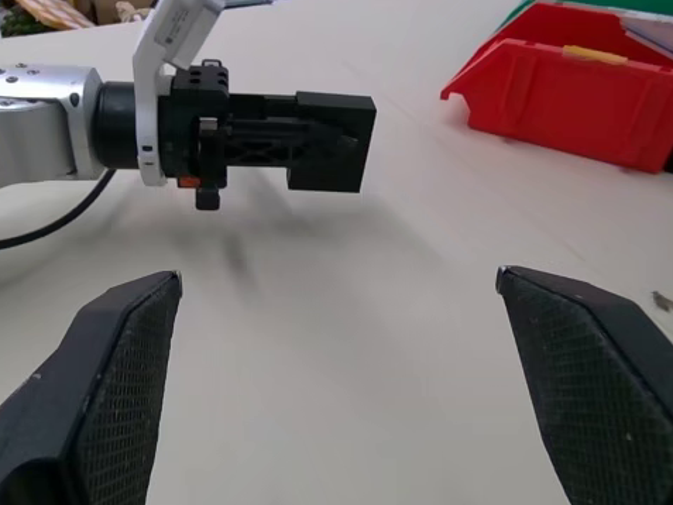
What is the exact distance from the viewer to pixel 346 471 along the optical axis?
9.08 inches

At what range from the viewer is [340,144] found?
0.304 m

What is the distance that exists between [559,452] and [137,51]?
245mm

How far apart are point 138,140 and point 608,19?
420mm

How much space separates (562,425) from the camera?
0.085 metres

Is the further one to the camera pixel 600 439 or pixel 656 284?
pixel 656 284

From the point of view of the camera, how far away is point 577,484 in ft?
0.265

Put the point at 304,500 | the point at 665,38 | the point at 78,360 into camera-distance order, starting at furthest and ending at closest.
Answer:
1. the point at 665,38
2. the point at 304,500
3. the point at 78,360

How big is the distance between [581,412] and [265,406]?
0.629ft

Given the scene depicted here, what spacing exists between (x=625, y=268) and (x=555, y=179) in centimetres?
10.4

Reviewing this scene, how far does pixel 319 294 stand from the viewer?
309mm

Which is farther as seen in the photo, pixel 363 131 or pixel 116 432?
pixel 363 131

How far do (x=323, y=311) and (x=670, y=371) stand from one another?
235 millimetres

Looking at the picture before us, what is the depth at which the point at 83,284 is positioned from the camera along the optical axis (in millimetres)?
301

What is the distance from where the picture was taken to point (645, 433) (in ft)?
0.218

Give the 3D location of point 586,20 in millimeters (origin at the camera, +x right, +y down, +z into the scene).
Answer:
(216, -202, 496)

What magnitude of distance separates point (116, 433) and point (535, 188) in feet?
1.299

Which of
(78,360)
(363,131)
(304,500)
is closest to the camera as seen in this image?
(78,360)

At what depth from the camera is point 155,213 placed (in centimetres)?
34.7

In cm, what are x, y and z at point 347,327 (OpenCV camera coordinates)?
(0.5, 3.9, 29.2)

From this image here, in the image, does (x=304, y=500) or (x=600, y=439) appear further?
(x=304, y=500)

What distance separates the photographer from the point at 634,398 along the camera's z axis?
0.224 feet

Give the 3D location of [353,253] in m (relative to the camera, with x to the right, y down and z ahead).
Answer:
(0.010, 0.000, 0.336)
